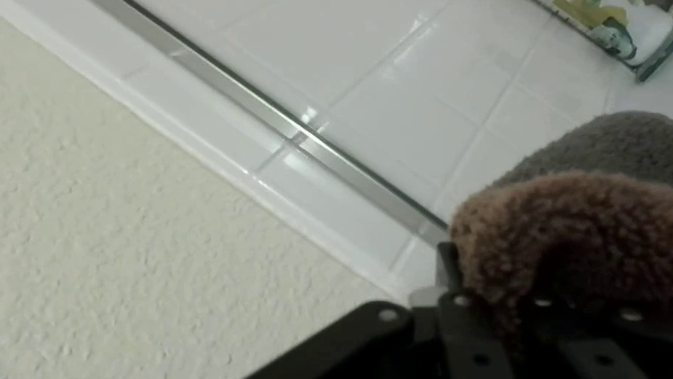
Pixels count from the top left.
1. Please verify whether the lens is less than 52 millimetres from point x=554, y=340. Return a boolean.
false
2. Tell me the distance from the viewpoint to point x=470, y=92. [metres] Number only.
0.585
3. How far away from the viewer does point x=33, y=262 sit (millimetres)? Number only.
308
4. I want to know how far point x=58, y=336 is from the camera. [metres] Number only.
0.289
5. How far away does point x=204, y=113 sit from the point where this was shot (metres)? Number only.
0.412
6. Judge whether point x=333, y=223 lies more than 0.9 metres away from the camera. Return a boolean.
false
